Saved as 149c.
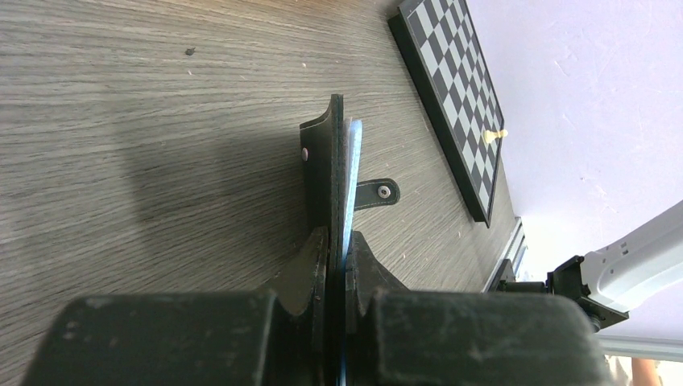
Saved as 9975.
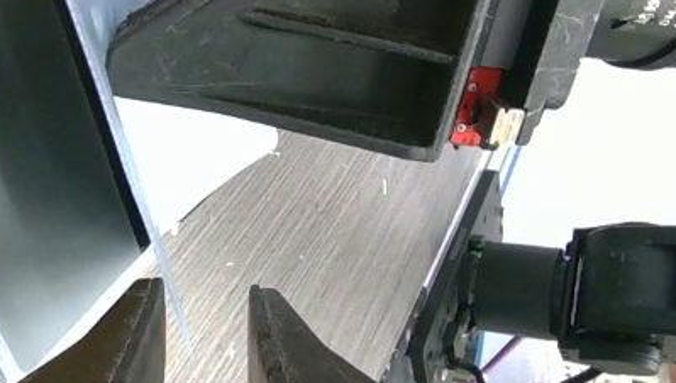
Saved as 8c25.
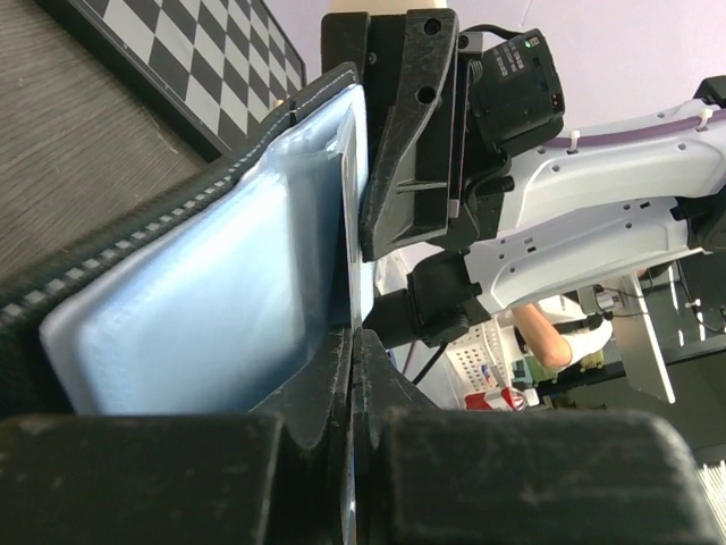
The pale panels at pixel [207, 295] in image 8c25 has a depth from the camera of 4 inches.
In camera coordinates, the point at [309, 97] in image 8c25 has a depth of 5 inches.
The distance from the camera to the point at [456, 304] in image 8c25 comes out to 20 inches.
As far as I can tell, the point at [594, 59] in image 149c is 25 inches from the camera.
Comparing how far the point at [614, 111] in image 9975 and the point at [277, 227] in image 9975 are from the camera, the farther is the point at [614, 111] in image 9975.
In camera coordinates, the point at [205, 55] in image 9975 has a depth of 7 inches.
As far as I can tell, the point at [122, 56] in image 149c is 6 inches from the camera.
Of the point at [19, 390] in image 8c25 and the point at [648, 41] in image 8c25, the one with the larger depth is the point at [648, 41] in image 8c25.
